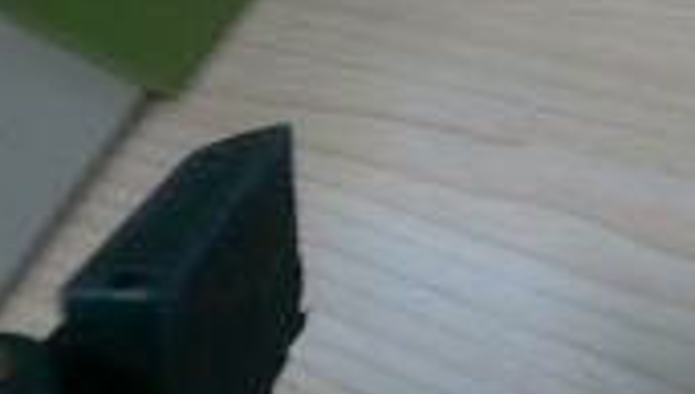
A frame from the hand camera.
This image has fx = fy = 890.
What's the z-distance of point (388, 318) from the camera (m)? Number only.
0.188
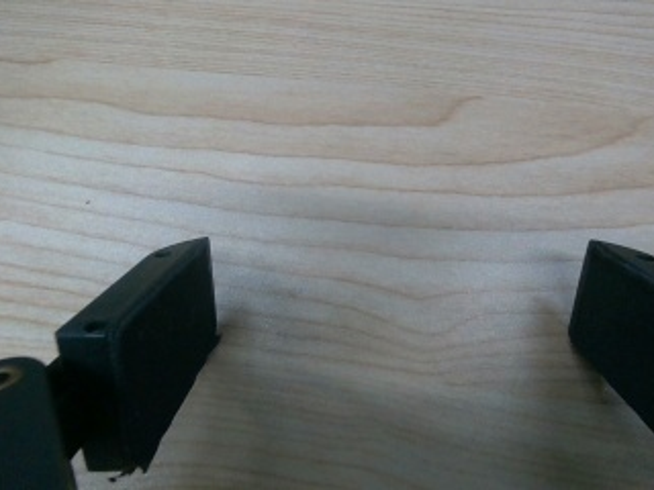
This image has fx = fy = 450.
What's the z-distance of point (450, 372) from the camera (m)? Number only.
0.096
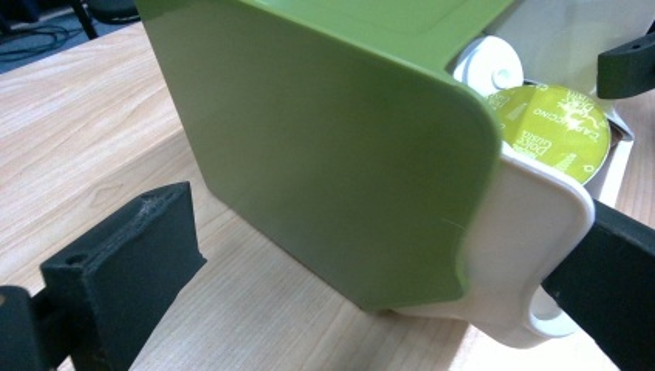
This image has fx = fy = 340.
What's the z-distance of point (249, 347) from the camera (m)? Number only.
0.153
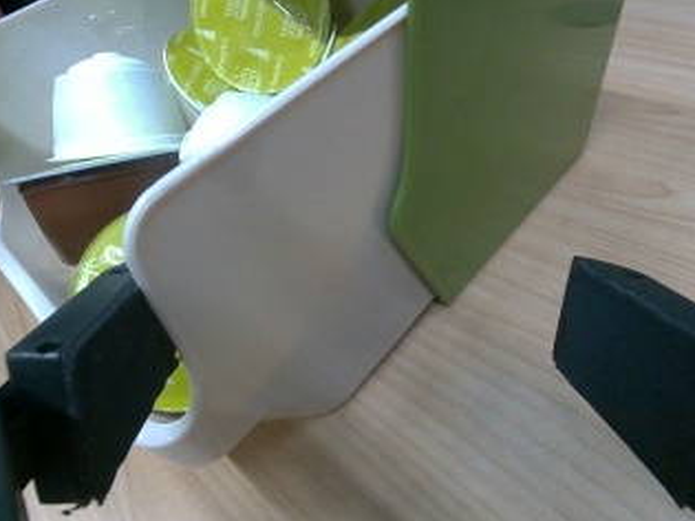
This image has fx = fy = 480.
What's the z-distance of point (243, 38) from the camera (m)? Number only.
0.163
